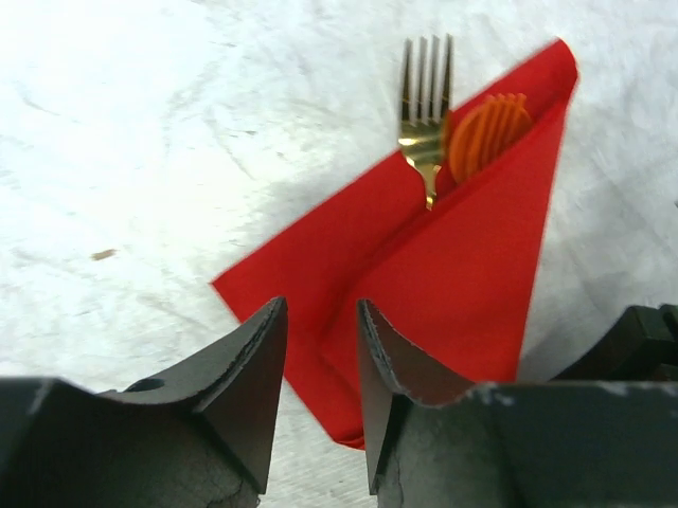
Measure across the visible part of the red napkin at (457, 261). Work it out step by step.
Physical span: about 11.2 cm
Edge pixels: (385, 160), (519, 349)
Span in pixels = sqrt((519 - 385)^2 + (349 - 160)^2) = 232 px
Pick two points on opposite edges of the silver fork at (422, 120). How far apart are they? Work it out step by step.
Physical span: about 2.0 cm
Edge pixels: (402, 119), (444, 122)
Span in pixels = sqrt((444 - 402)^2 + (122 - 119)^2) = 42 px
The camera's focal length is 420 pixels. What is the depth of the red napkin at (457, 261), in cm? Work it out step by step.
Distance from the camera = focal length * physical span / span in pixels = 420 * 11.2 / 232 = 20.3 cm
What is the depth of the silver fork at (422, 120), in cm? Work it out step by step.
Distance from the camera = focal length * physical span / span in pixels = 420 * 2.0 / 42 = 20.0 cm
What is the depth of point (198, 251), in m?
0.200
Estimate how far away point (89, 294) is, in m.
0.199
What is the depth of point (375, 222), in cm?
20.4
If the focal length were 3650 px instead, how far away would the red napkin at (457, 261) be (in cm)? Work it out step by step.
Distance from the camera = focal length * physical span / span in pixels = 3650 * 11.2 / 232 = 176.2 cm
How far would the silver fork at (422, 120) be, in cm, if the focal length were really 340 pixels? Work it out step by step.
Distance from the camera = focal length * physical span / span in pixels = 340 * 2.0 / 42 = 16.2 cm
